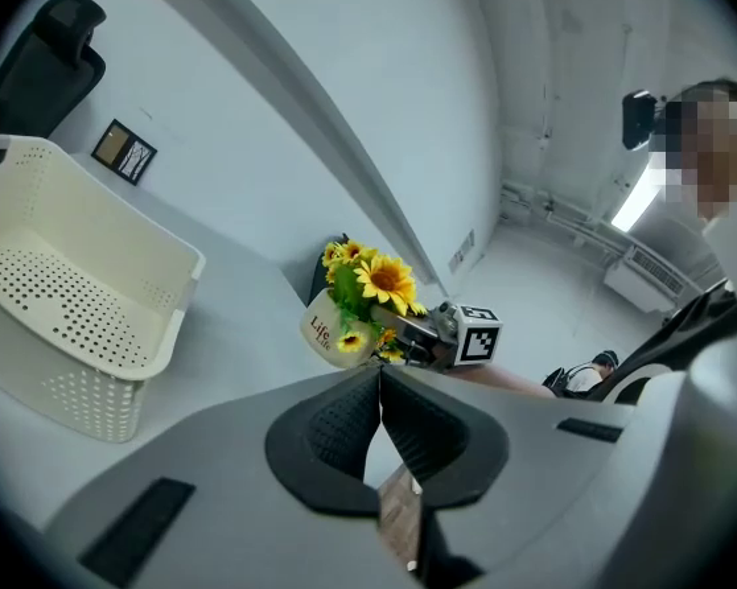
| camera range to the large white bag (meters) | Large white bag not found |
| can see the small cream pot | Yes |
